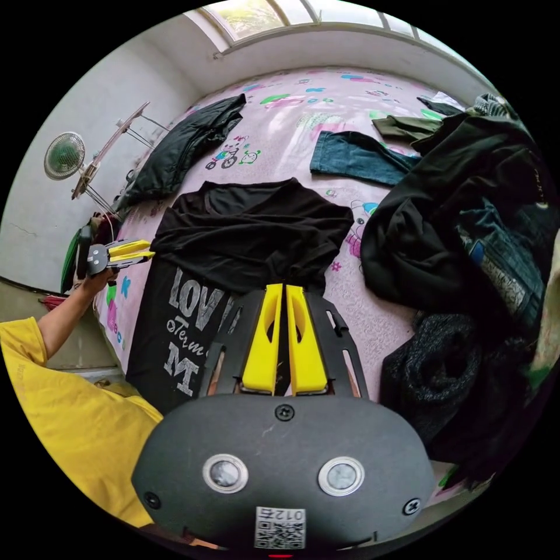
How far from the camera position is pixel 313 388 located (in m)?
0.058

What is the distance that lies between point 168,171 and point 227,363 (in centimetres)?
65.4

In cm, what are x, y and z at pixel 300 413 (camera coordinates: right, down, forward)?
(0.6, 4.2, 4.3)

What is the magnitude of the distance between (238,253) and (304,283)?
14.3cm

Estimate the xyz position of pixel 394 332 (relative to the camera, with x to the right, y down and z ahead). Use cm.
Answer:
(18.0, 7.5, 21.8)

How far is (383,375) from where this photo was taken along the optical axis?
0.640ft

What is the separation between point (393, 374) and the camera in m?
0.177

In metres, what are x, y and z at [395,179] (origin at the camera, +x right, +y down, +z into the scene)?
(0.240, -0.220, 0.251)

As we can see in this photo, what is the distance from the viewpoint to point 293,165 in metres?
0.333

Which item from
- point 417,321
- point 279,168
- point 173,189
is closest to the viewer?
point 417,321

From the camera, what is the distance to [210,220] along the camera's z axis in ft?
1.149

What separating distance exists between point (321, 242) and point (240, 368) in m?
0.234

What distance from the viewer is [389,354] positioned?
0.214m

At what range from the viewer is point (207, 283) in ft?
1.057

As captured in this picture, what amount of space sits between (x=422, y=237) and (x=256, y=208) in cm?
31.1

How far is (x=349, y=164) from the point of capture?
0.279 metres

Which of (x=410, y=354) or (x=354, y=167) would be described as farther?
(x=354, y=167)

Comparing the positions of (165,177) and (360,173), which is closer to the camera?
(360,173)

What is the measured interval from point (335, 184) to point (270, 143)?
0.268 meters

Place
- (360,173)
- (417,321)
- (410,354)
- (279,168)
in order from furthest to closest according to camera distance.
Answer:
(279,168) > (360,173) > (417,321) > (410,354)

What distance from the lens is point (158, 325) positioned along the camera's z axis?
1.203 ft

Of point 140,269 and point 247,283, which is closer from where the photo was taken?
point 247,283

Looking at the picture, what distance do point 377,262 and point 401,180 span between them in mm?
189
